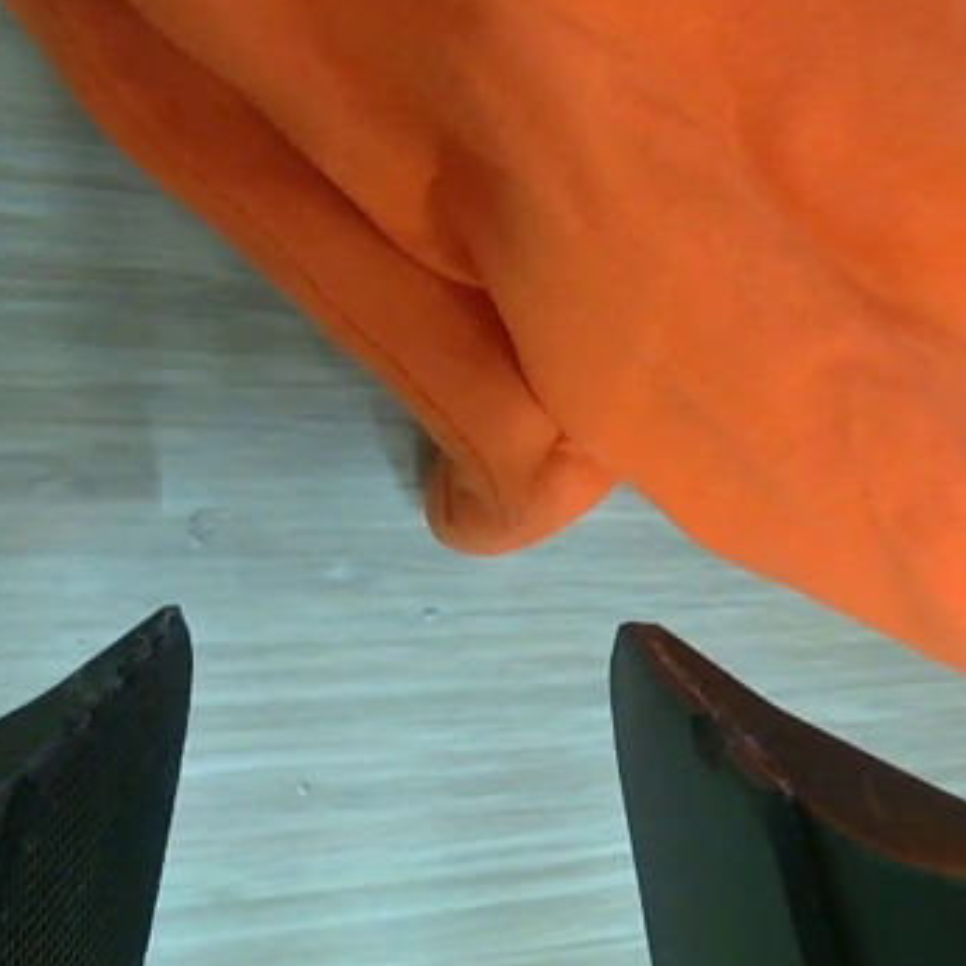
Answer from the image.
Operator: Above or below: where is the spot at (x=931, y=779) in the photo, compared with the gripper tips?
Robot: Below.
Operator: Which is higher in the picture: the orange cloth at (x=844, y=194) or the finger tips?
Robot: The orange cloth at (x=844, y=194).
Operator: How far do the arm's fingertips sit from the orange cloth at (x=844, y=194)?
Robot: 9.2 centimetres.
